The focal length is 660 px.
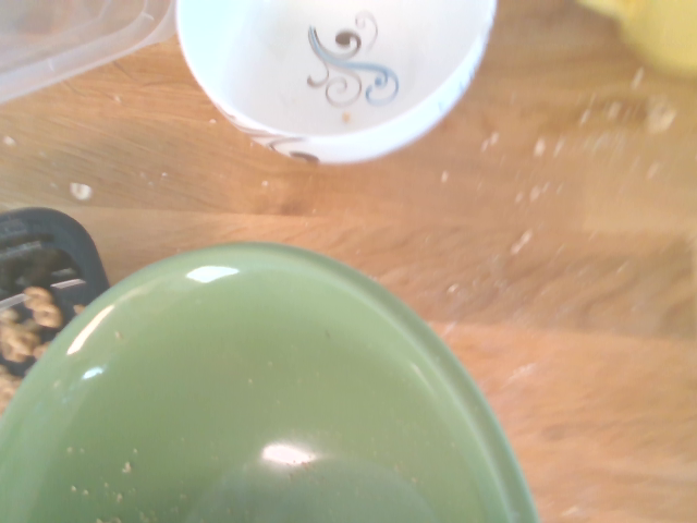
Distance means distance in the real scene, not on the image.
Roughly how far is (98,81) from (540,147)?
233 mm

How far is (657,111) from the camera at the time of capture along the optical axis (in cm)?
32.1

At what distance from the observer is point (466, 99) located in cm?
33.3

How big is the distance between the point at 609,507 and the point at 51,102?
33.6cm

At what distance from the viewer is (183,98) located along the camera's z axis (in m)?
0.350

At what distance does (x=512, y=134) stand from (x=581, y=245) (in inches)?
2.51

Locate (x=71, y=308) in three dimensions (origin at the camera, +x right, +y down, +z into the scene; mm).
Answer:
(-132, 25, 316)

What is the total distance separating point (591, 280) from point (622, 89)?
0.098m

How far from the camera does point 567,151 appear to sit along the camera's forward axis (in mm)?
321

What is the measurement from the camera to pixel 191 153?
0.341 metres

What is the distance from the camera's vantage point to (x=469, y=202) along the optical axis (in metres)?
0.320

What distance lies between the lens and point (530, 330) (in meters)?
0.302

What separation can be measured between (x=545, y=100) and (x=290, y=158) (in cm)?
13.0

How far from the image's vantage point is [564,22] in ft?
1.102

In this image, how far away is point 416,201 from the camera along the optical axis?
0.323 meters

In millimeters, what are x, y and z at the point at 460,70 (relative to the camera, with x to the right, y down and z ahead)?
(45, -76, 271)

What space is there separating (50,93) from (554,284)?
279mm

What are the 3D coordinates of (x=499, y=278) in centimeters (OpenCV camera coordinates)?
(7.0, 1.1, 30.9)
